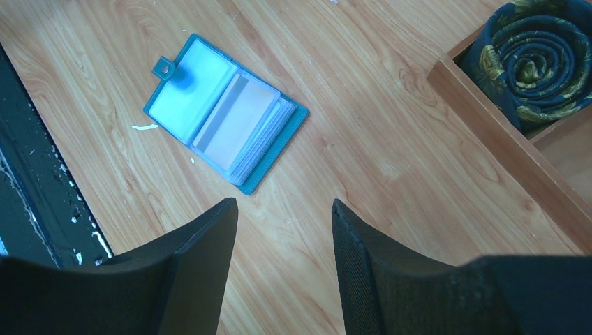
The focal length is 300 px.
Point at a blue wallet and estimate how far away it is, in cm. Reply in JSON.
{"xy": [188, 106], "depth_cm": 31.4}
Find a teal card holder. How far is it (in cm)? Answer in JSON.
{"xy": [165, 68], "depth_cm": 30.2}
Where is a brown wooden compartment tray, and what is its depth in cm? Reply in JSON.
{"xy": [549, 170], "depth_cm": 21.0}
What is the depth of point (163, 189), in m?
0.325
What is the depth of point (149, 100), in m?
0.329
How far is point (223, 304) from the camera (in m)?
0.302
